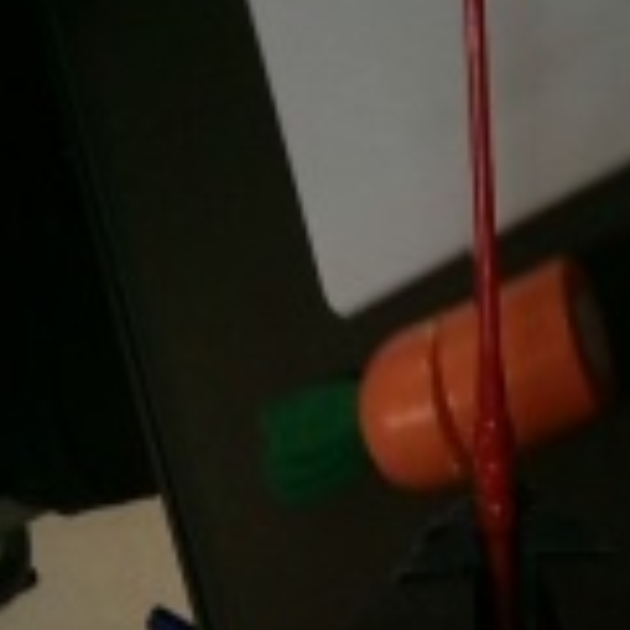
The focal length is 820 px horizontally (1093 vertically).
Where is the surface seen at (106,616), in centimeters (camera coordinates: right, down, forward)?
(-33.7, 37.1, 137.0)

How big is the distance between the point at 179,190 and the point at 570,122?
0.152 m

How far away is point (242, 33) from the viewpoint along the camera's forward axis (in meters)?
0.294

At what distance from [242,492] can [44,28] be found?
0.157 m

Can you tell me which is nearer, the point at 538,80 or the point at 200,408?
the point at 538,80

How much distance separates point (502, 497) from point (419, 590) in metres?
0.025

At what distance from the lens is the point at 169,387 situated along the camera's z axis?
0.337 meters

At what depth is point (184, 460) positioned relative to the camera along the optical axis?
337 millimetres

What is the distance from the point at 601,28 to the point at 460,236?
0.061 m

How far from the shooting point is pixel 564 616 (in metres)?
0.091

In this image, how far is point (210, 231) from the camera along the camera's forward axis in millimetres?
314

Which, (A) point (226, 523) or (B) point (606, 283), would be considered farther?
(A) point (226, 523)

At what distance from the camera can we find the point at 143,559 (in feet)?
4.255

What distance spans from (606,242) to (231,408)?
154mm

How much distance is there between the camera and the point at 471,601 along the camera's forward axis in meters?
0.100

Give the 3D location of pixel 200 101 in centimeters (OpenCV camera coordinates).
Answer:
(-3.9, -5.6, 30.9)

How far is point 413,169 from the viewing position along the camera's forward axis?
0.259 metres

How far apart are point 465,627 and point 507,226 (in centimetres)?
16.1

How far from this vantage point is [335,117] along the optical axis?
0.900ft

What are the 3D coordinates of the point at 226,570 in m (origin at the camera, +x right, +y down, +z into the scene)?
(-0.035, 0.077, 0.333)

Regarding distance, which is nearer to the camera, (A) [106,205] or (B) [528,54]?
(B) [528,54]
